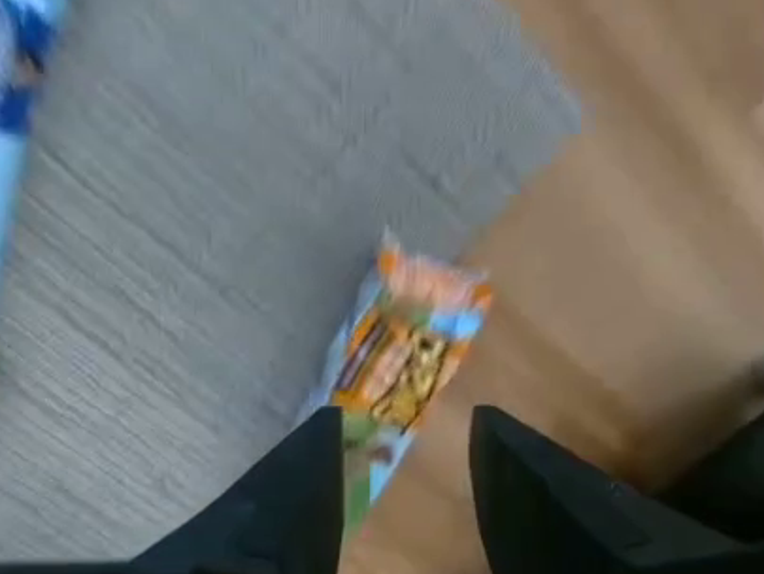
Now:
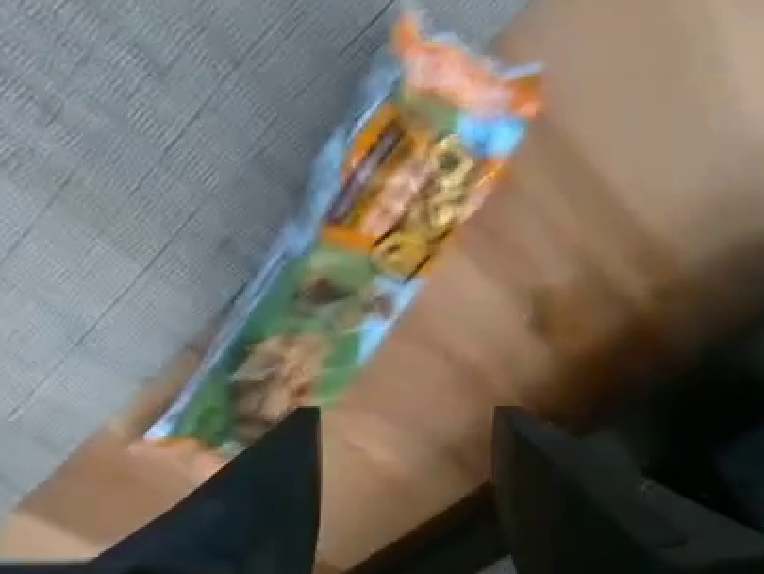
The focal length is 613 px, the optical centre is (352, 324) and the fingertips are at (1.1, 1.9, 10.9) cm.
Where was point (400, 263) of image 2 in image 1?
[395, 419]
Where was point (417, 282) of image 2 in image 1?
[410, 434]
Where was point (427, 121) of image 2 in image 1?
[404, 318]
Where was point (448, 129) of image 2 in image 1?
[420, 322]
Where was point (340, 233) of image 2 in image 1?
[347, 398]
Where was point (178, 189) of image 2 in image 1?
[231, 367]
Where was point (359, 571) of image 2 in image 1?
out of view
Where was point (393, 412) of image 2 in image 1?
[408, 550]
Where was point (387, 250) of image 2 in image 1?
[383, 410]
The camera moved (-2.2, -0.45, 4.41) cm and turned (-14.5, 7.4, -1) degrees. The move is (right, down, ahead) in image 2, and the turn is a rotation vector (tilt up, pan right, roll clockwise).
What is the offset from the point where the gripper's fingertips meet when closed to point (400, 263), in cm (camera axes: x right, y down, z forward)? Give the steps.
Same point in image 1: (395, 419)
Lens distortion: small
Without the rotation = (395, 419) rotated by (14.5, -7.4, 1) degrees = (315, 263)
Disparity in x = 315 - 400 = -85 px
Pixels from centre = 315 - 352 = -37 px
Depth = (focal length * move right - pixels from centre * move ahead) / disparity = (613 * (-2.2) - (-37) * 4.41) / (-85) = (-1348.6 - (-163.17)) / (-85) = -1185.43 / (-85) = 13.9 cm
Right of the camera = (x - centre x) * depth / focal length = (400 - 352) * 13.9 / 613 = 1.1 cm
Down from the camera = (y - centre y) * depth / focal length = (263 - 324) * 13.9 / 613 = -1.4 cm
From the fingertips = (right, down, depth) - fingertips = (1.1, -1.4, 13.9) - (1.1, 1.9, 10.9) = (0.0, -3.3, 3.0) cm
Between the fingers? no
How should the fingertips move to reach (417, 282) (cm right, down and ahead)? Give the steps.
Same point in image 1: (410, 434)
Lens distortion: small
Without the rotation = (410, 434) rotated by (14.5, -7.4, 1) degrees = (329, 278)
Disparity in x = 329 - 417 = -88 px
Pixels from centre = 329 - 352 = -23 px
Depth = (focal length * move right - pixels from centre * move ahead) / disparity = (613 * (-2.2) - (-23) * 4.41) / (-88) = (-1348.6 - (-101.43)) / (-88) = -1247.17 / (-88) = 14.2 cm
Right of the camera = (x - centre x) * depth / focal length = (417 - 352) * 14.2 / 613 = 1.5 cm
Down from the camera = (y - centre y) * depth / focal length = (282 - 324) * 14.2 / 613 = -1.0 cm
From the fingertips = (right, down, depth) - fingertips = (1.5, -1.0, 14.2) - (1.1, 1.9, 10.9) = (0.4, -2.9, 3.3) cm
Between the fingers? no
